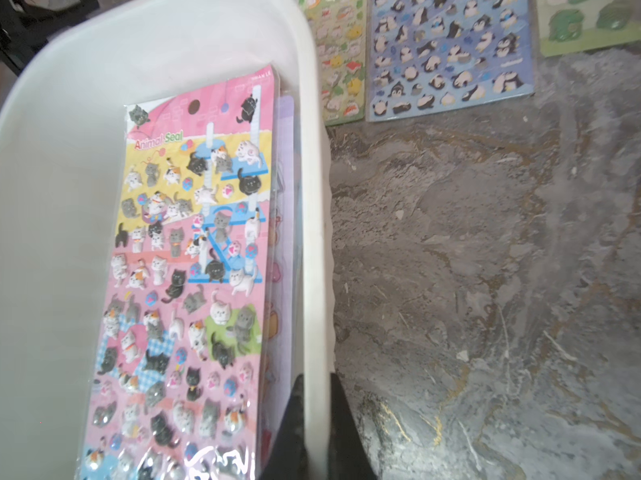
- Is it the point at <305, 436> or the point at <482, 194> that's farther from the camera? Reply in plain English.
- In this photo, of the point at <305, 436> and the point at <482, 194>, the more distant one is the point at <482, 194>.
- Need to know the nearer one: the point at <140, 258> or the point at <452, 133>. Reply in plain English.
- Between the point at <140, 258> and the point at <452, 133>, the lens is nearest to the point at <140, 258>.
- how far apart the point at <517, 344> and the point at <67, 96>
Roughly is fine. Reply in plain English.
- Measured point to point, the point at <517, 344> and the point at <67, 96> are 262 millimeters apart.
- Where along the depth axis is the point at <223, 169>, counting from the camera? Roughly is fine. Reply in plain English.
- The distance between the lens and the point at <223, 169> is 131 millimeters.
